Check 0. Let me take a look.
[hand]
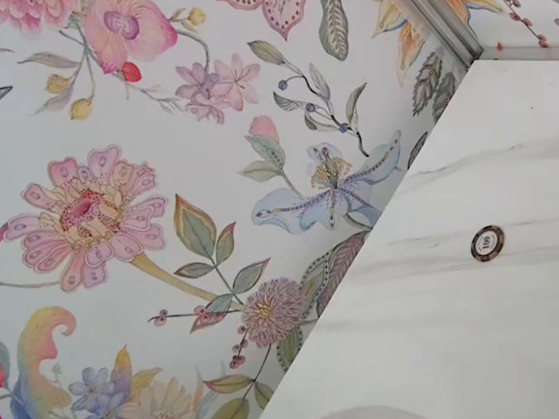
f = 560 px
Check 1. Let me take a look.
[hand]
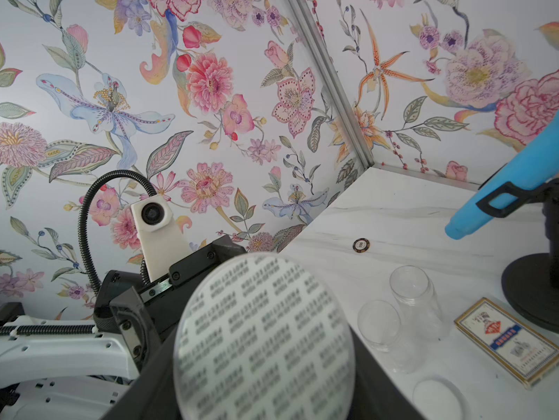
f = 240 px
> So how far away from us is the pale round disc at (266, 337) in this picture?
I'd say 67 mm.
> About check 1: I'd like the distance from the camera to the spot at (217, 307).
Estimated at 71 mm.
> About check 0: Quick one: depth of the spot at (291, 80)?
It's roughly 733 mm from the lens.
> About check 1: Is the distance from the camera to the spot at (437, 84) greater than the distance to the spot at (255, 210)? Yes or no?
No.
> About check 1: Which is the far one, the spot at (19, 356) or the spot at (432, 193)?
The spot at (432, 193) is further.
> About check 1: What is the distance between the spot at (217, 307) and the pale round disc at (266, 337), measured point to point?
Straight line: 17 mm.
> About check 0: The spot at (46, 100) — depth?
638 mm, roughly.
